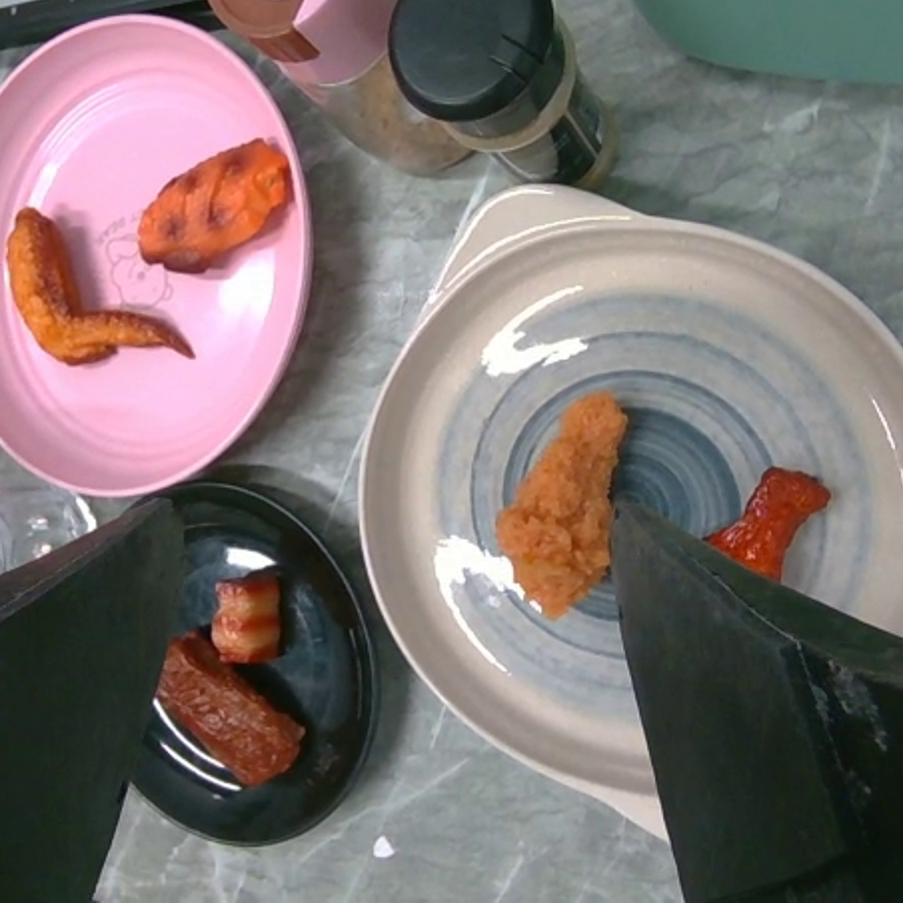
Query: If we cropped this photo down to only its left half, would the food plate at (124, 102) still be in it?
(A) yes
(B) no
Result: (A)
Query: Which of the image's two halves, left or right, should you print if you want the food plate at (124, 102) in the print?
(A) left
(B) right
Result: (A)
